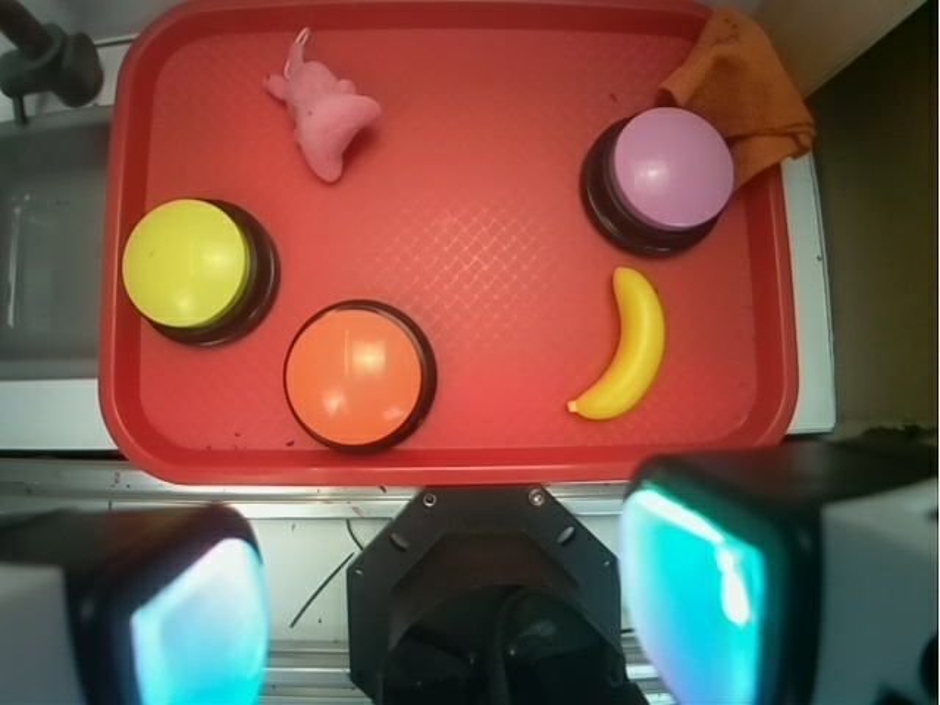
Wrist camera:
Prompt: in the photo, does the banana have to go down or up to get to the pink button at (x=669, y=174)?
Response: up

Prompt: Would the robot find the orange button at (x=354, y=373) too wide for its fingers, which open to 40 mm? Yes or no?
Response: yes

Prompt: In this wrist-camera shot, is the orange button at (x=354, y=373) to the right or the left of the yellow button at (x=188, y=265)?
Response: right

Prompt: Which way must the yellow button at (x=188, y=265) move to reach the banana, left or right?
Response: right

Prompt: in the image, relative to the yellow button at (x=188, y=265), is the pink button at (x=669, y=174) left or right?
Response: right

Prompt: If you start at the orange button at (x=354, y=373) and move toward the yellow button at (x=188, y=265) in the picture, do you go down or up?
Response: up

